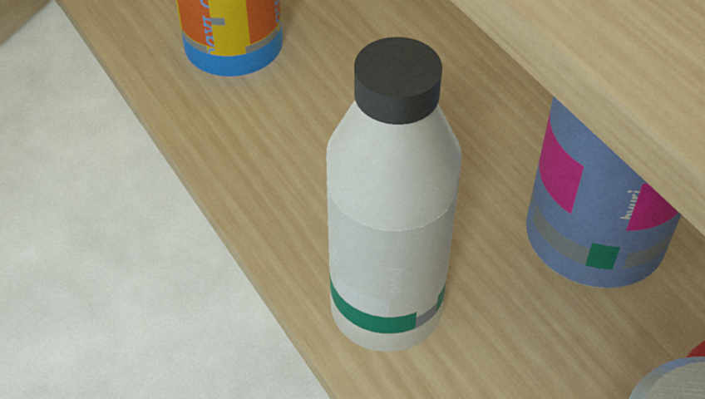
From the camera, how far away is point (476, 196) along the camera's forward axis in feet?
1.606

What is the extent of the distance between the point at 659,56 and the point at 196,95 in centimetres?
38.5

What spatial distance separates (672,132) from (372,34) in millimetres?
412

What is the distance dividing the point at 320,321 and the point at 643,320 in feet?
0.475

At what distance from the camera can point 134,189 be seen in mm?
507

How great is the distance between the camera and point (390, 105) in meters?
0.331

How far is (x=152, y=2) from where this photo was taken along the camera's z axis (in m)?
0.583

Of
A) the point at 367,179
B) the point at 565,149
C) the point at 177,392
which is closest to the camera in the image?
the point at 367,179

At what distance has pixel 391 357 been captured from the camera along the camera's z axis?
1.418 ft

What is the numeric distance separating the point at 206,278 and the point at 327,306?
0.208 ft

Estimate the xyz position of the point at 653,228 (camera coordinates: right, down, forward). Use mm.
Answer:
(127, 12, 419)

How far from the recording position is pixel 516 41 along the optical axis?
0.188 m

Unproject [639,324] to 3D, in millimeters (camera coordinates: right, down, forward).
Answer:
(128, 56, 443)

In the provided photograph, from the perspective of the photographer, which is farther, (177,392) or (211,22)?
(211,22)

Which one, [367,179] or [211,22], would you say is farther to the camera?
[211,22]

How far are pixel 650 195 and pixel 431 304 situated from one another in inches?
3.93

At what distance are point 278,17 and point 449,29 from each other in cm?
10.0

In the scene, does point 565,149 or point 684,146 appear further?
point 565,149

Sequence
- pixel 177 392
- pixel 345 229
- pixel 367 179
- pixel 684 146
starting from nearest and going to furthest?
pixel 684 146
pixel 367 179
pixel 345 229
pixel 177 392

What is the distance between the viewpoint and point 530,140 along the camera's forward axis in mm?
513

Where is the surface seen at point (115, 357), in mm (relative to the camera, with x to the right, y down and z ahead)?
(-106, 71, 445)

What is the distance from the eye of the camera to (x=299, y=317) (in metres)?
0.445

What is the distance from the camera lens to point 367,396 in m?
0.420
